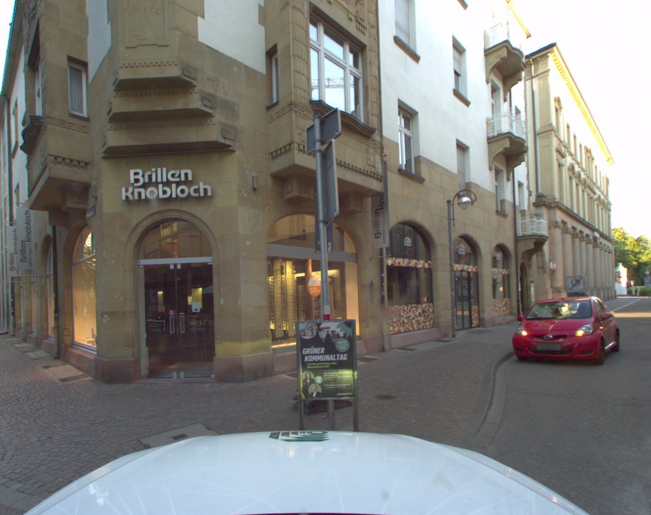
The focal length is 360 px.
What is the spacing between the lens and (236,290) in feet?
21.2

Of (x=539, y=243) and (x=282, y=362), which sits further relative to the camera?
(x=539, y=243)

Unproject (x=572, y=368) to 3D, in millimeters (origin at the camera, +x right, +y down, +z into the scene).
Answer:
(4915, 2221, 7487)

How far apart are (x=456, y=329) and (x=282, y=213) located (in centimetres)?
921

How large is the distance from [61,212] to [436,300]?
11.2 m

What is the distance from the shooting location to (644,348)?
971 centimetres

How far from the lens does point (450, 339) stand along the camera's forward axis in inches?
468

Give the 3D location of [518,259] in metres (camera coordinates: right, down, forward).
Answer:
(9.43, 0.19, 18.73)

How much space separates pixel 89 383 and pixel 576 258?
35.3 metres

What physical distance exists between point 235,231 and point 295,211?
1619 millimetres

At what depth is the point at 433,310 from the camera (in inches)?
487

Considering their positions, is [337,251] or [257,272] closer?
[257,272]

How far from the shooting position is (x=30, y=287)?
46.6 feet

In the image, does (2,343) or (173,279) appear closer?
(2,343)

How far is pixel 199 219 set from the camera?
660 cm

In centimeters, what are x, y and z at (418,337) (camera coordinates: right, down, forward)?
(280, 243, 1109)

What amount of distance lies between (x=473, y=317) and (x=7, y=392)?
1484 cm

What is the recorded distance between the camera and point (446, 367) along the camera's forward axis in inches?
288

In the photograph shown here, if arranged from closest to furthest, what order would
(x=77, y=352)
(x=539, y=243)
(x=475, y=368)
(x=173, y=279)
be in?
(x=475, y=368) → (x=77, y=352) → (x=539, y=243) → (x=173, y=279)

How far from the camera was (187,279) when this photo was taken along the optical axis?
2414 cm

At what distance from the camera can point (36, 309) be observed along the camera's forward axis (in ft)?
39.1

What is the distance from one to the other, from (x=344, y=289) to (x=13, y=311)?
59.3 ft

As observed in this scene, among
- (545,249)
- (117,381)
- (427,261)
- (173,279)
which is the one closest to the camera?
(117,381)
